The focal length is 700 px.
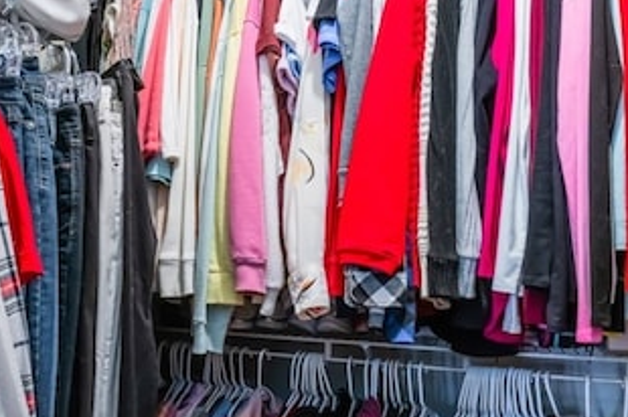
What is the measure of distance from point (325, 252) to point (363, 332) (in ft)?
1.45

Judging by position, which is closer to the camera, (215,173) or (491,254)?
(491,254)

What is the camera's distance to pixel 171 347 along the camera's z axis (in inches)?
68.2

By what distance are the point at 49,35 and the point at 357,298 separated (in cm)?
76

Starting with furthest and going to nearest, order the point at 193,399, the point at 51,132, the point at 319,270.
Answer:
the point at 193,399 → the point at 319,270 → the point at 51,132

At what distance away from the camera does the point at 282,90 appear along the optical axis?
1376 mm

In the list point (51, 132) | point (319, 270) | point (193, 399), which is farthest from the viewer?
point (193, 399)

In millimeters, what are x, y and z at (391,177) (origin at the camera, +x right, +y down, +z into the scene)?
(125, -48, 1150)

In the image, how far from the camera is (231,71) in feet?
4.51

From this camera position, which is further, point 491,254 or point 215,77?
point 215,77

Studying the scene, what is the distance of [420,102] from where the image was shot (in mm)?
1198

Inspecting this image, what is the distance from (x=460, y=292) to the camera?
1.13 m

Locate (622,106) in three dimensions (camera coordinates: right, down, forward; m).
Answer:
(0.46, -0.15, 1.08)

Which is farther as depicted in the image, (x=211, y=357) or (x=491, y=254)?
(x=211, y=357)

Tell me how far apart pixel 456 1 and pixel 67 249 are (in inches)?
30.2

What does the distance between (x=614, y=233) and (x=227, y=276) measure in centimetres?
66

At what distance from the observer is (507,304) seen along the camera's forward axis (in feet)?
3.75

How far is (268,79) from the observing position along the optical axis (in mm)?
1361

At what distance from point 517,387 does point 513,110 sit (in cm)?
62

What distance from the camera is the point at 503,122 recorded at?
117 cm

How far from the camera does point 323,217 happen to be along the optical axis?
4.09 feet

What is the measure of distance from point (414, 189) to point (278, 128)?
1.06 ft

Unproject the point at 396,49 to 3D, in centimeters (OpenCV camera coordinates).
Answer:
(14, -26, 121)
